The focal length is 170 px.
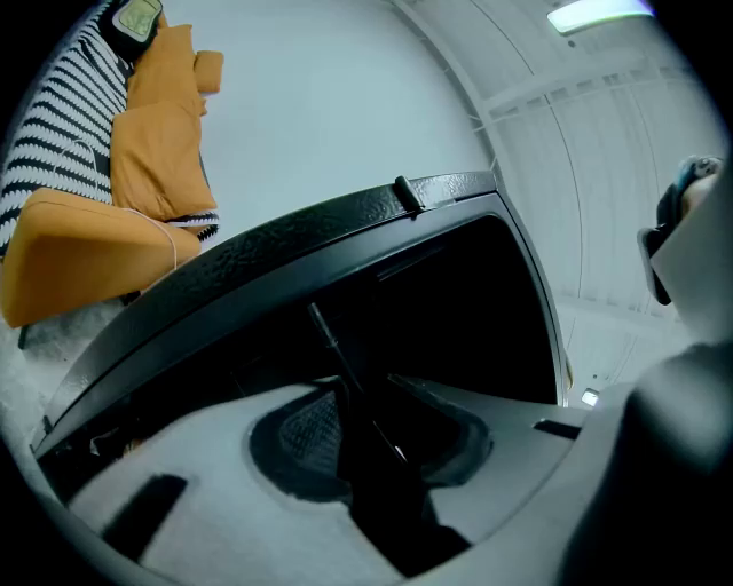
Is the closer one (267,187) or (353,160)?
(267,187)

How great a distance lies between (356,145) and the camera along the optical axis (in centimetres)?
71.5

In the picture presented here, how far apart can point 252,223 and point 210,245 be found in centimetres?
20.0

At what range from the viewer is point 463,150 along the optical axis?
103.1 cm

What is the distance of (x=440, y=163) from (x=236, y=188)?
1184 millimetres

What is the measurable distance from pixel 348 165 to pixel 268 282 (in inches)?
35.46

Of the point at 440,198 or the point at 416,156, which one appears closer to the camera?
the point at 440,198

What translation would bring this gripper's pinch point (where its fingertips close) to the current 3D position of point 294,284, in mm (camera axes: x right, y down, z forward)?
(-33, -56, -53)

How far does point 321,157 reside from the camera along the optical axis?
66.2cm

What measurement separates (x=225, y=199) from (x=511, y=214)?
87.3 cm

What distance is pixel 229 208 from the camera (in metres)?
0.552

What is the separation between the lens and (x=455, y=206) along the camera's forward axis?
83 millimetres

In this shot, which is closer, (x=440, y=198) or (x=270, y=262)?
(x=270, y=262)

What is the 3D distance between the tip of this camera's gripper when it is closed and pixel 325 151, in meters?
0.922

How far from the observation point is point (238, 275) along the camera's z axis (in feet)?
0.169

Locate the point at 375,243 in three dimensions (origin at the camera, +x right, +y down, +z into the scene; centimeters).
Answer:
(0.3, -2.0, 6.8)

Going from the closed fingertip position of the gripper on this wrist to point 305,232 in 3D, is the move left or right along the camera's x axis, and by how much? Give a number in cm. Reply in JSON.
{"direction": "left", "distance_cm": 3.1}

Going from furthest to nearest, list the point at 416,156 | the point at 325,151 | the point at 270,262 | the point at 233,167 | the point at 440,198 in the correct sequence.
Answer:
the point at 416,156
the point at 325,151
the point at 233,167
the point at 440,198
the point at 270,262

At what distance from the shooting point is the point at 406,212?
7.2cm

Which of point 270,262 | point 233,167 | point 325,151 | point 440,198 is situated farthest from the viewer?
point 325,151

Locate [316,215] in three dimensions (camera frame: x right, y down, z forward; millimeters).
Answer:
(-19, -29, 61)

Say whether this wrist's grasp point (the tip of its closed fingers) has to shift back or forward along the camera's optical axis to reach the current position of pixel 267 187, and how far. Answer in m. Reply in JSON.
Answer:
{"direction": "forward", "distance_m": 0.488}

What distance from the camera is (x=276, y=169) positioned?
0.597 m

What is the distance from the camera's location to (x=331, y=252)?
0.062 meters

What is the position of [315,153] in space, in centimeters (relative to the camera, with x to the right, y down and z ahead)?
(-23.6, -63.3, 64.8)

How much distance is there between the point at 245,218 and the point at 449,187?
0.777 meters
